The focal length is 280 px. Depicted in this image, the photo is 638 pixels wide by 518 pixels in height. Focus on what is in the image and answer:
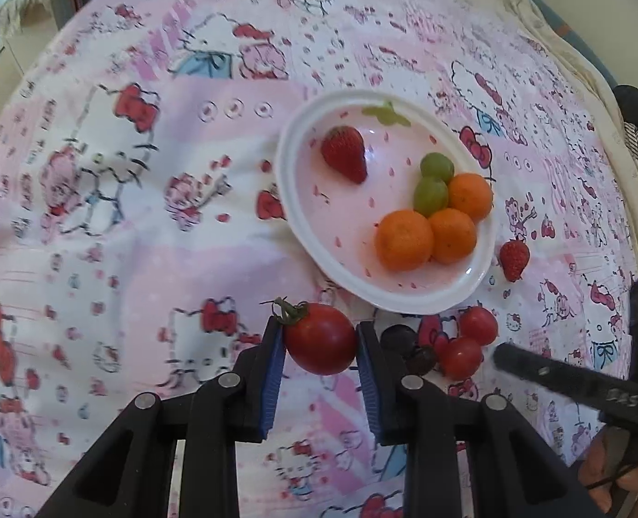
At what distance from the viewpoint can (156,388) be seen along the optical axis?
133 millimetres

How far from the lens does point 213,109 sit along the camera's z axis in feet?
0.614

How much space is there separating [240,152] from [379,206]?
116 millimetres

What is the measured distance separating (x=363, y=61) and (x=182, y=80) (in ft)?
0.614

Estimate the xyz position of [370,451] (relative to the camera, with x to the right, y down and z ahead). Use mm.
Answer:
(32, 119, 144)

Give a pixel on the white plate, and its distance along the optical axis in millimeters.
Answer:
(292, 200), 176 millimeters

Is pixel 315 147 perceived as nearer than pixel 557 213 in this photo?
Yes

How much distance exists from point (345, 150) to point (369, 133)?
0.058m

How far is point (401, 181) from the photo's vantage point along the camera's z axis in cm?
23.4

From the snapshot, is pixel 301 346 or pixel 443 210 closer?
pixel 301 346

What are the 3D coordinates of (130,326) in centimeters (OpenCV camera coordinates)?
(-11.0, 4.0, 13.5)

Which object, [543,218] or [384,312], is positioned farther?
[543,218]

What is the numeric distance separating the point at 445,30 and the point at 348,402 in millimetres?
541

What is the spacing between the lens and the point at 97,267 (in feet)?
0.425

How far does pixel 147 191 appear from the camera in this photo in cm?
17.0

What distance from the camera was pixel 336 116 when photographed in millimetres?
217

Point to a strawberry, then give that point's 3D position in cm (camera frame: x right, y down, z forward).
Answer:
(514, 258), at (17.9, 0.0, 21.5)

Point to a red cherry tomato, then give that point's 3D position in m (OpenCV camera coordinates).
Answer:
(320, 344), at (0.001, 0.033, 0.107)

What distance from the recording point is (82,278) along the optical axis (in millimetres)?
124

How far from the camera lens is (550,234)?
0.853 feet
